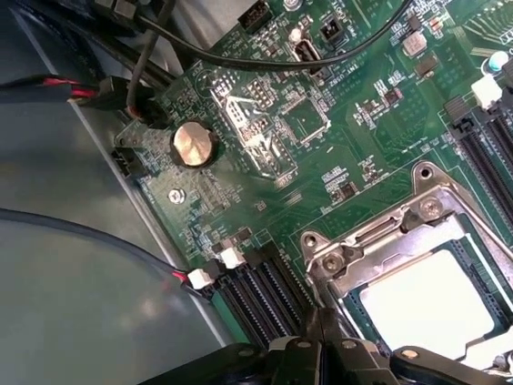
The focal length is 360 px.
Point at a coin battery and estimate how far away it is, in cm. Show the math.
Pixel: (192, 143)
Opposite edges: (190, 166), (198, 121)
Span in pixels = √((198 - 190)² + (166 - 121)²) = 46 px
Physical span ≈ 2.1 cm
Depth = focal length · physical span / span in pixels = 360 · 2.1 / 46 = 16.4 cm
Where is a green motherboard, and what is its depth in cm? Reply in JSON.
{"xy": [364, 126], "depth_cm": 14.6}
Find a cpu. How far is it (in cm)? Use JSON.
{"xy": [426, 306], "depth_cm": 14.5}
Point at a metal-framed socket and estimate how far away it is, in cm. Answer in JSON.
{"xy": [382, 238], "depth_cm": 14.7}
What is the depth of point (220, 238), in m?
0.175
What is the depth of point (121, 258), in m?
0.153
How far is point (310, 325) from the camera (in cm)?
13.1
